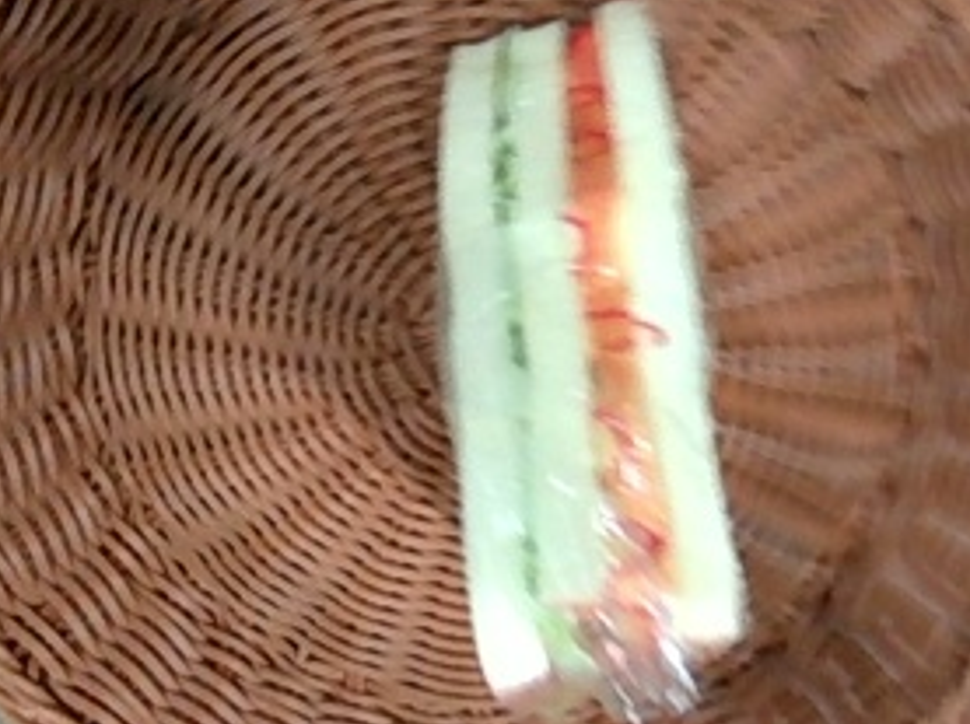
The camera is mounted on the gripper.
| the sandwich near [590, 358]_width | 0.050 metres |
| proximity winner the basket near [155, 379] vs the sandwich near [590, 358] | the sandwich |
